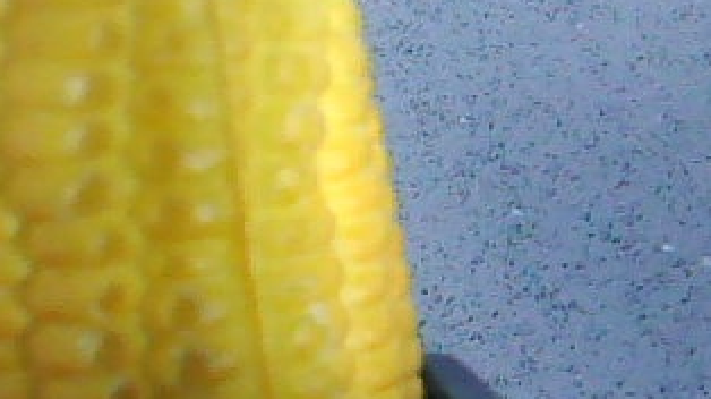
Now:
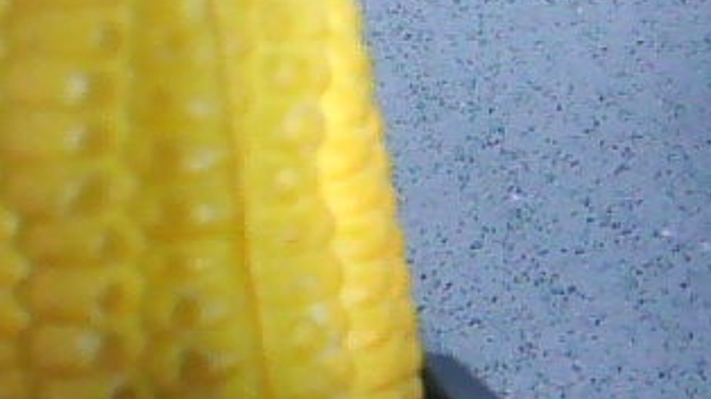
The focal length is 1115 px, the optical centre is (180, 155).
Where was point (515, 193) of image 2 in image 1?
[515, 208]
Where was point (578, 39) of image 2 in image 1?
[578, 55]
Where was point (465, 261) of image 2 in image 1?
[466, 276]
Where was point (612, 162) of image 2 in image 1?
[612, 177]
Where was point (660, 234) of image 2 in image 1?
[660, 249]
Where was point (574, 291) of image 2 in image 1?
[574, 306]
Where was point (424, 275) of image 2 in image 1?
[425, 290]
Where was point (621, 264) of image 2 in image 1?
[622, 278]
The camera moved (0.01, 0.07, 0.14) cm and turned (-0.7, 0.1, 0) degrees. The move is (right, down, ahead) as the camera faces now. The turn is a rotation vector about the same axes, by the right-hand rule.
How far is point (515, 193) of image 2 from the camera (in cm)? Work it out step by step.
In image 1: (515, 208)
Lens distortion: small
Corrected for the turn = (515, 208) rotated by (0.7, -0.1, 0) degrees = (513, 194)
Parallax in x = 513 - 515 = -2 px, too small to triangulate
Depth by eye ≈ 40.5 cm
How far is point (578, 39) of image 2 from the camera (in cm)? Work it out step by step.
In image 1: (578, 55)
Lens distortion: small
Corrected for the turn = (578, 55) rotated by (0.7, -0.1, 0) degrees = (576, 41)
Parallax in x = 576 - 578 = -2 px, too small to triangulate
Depth by eye ≈ 43.0 cm
